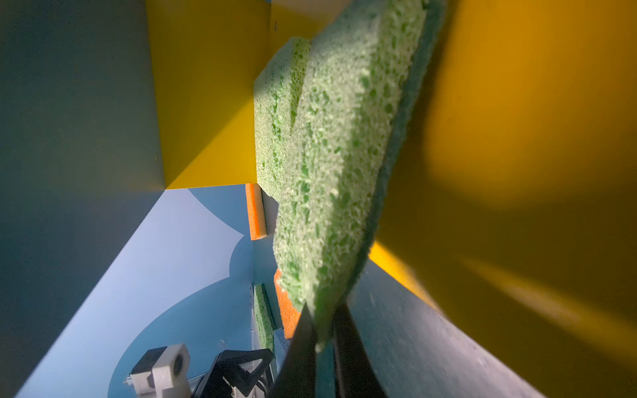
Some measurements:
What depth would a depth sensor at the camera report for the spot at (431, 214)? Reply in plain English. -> Somewhere near 84 millimetres.
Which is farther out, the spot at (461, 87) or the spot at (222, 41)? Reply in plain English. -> The spot at (222, 41), it's more distant.
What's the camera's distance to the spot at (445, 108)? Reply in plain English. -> It's about 75 millimetres away.
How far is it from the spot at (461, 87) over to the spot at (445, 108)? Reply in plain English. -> It's about 8 millimetres.
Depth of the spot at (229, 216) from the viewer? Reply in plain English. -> 608 millimetres from the camera.
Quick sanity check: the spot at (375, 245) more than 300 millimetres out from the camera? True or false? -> false
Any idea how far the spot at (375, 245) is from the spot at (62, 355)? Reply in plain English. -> About 856 millimetres.
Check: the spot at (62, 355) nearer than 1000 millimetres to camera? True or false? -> true
